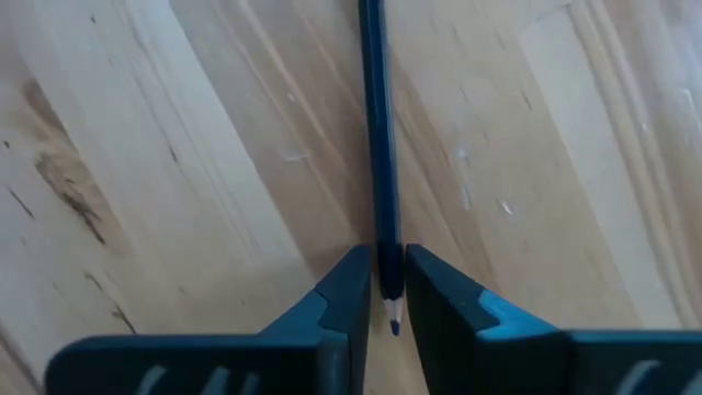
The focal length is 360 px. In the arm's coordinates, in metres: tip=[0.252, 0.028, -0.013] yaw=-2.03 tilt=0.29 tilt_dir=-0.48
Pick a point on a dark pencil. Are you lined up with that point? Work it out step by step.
Dark pencil: pixel (376, 126)
Where the gripper would land: (392, 258)
Gap right in the picture: about -0.006 m
Gap up in the picture: about 0.039 m
Picture right, in the arm's axes = (cos(yaw), sin(yaw)) = (cos(-2.03), sin(-2.03)) = (-0.443, -0.896)
Picture up, in the arm's axes = (-sin(yaw), cos(yaw)) = (0.896, -0.443)
Move = gap right * picture right + gap up * picture up = -0.006 * (-0.443, -0.896) + 0.039 * (0.896, -0.443) = (0.038, -0.012) m
Goal = tip + move = (0.252, 0.028) + (0.038, -0.012) = (0.290, 0.016) m
Distance to move = sqrt(0.038^2 + (-0.012)^2) = 0.040 m
Lined up (within 0.02 m)? 0.040 >= 0.02, so no
